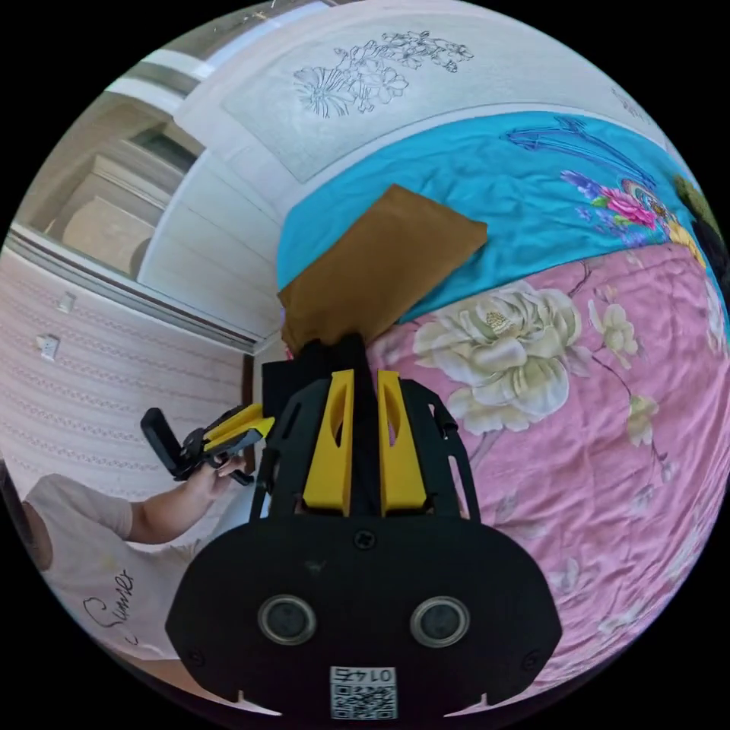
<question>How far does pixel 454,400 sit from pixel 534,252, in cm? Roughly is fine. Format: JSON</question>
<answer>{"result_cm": 22}</answer>
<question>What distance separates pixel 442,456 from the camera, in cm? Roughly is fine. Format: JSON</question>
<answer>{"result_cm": 7}</answer>
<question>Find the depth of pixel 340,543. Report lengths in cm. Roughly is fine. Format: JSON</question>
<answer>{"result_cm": 4}</answer>
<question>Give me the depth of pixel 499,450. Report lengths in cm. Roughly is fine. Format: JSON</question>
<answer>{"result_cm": 17}</answer>
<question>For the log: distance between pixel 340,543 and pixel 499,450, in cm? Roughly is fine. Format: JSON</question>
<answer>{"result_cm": 19}</answer>
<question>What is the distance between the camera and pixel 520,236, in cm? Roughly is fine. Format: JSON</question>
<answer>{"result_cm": 21}</answer>
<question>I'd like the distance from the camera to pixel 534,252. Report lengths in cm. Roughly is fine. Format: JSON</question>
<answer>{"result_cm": 20}</answer>
